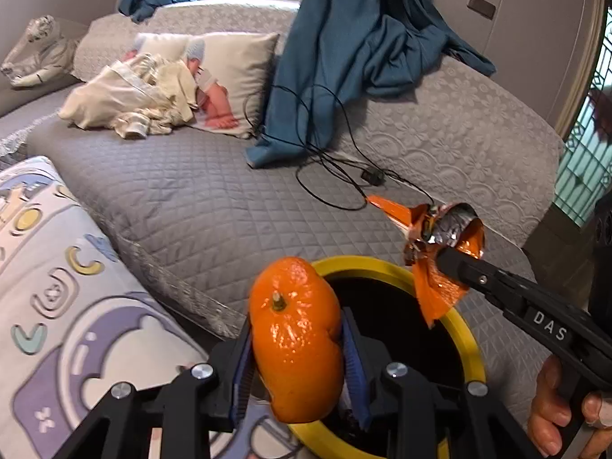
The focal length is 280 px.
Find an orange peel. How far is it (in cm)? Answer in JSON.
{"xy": [297, 336], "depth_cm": 9.1}
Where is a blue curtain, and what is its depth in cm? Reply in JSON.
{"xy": [342, 50], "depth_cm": 68.0}
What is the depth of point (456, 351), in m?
0.305
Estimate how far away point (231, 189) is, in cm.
57.0
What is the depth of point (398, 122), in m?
0.750
